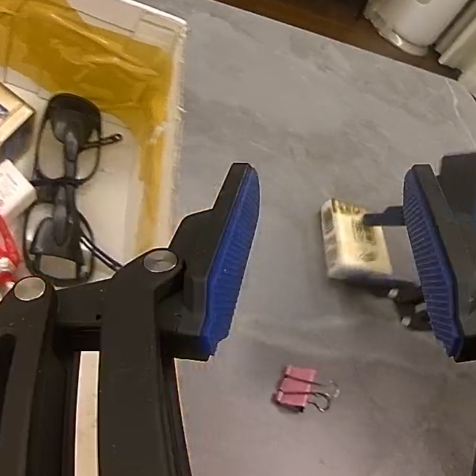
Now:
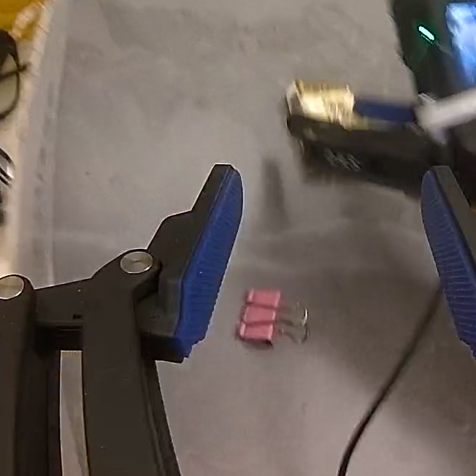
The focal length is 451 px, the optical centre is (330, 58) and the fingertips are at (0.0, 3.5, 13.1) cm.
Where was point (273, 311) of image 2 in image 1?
[307, 384]
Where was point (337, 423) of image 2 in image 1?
out of view
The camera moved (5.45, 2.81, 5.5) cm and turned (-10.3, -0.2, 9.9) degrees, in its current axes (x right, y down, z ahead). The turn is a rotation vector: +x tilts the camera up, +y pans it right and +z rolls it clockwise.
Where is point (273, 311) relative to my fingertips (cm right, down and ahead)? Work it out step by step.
In image 1: (307, 384)
Lens distortion: too large to triangulate
Depth by eye: about 23.7 cm
Right of the camera: about -3.5 cm
Down from the camera: about 15.1 cm
Offset = (right, down, depth) - fingertips = (-3.5, 15.1, 23.7) - (0.0, 3.5, 13.1) = (-3.5, 11.6, 10.6) cm
Between the fingers? no
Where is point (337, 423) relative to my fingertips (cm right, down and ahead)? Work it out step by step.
In image 1: out of view, so can't triangulate
Depth by eye: about 19.7 cm
Right of the camera: about 0.4 cm
Down from the camera: about 21.1 cm
Offset = (right, down, depth) - fingertips = (0.4, 21.1, 19.7) - (0.0, 3.5, 13.1) = (0.4, 17.6, 6.6) cm
Between the fingers? no
